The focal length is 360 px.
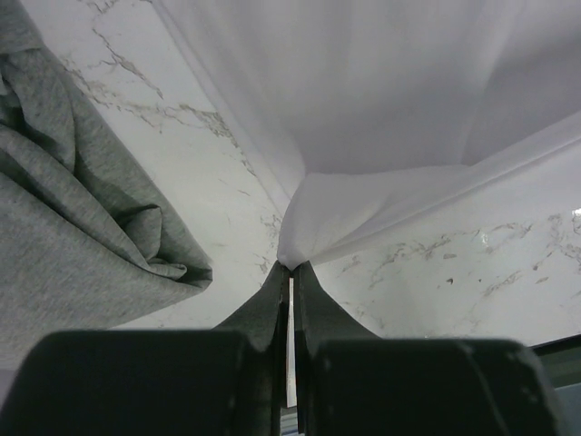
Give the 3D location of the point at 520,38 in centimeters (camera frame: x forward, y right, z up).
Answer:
(16.5, 10.6, 8.5)

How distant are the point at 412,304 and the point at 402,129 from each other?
18.3 centimetres

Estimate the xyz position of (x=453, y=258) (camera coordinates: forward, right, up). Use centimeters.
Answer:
(27.7, 12.3, -3.0)

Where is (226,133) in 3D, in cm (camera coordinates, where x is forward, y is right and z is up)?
(18.9, -3.7, 4.6)

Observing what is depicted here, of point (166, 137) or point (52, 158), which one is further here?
point (166, 137)

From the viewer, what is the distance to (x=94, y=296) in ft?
0.691

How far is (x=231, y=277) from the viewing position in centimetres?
27.4

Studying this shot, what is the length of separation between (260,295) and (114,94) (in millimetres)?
131

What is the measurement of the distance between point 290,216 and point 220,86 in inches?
3.57

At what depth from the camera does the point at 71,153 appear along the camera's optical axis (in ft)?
0.561

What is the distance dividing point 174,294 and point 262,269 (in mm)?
69

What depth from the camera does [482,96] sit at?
184 mm

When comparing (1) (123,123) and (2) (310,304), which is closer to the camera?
(2) (310,304)

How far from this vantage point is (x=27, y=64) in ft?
0.476

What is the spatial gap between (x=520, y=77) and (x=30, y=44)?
0.226 meters

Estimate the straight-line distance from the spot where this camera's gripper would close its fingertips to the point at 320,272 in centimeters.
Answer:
13.1

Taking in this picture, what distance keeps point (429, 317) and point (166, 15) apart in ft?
1.044

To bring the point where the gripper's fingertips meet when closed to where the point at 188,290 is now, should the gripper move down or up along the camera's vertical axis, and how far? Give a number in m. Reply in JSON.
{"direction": "down", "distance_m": 0.027}

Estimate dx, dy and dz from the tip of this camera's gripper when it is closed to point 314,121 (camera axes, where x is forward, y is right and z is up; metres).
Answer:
(0.039, 0.012, 0.070)

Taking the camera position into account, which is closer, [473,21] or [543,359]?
[473,21]

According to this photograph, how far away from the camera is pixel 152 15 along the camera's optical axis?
0.148m

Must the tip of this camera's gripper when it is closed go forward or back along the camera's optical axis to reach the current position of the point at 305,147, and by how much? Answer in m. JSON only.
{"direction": "forward", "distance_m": 0.049}

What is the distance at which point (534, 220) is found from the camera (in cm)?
25.3

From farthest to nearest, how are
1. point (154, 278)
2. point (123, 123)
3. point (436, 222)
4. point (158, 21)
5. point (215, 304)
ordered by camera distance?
point (215, 304)
point (436, 222)
point (154, 278)
point (123, 123)
point (158, 21)

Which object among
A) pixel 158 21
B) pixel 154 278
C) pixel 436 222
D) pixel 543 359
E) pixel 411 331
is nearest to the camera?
pixel 158 21

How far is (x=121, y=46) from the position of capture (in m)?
0.156

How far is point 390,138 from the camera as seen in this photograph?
0.651 feet
